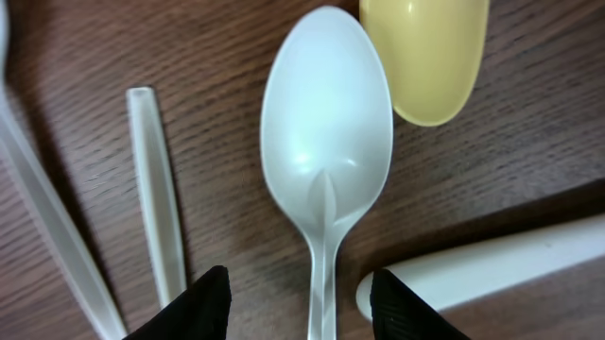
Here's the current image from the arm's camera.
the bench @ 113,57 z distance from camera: 0.09 meters
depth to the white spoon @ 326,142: 0.09 meters
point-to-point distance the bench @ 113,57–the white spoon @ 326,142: 0.07 meters
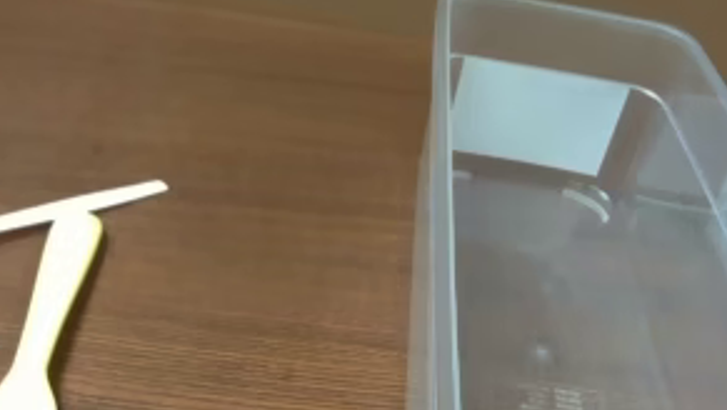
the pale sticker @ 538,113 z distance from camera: 0.45 meters
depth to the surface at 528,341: 0.36 meters
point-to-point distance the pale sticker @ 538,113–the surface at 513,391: 0.17 meters
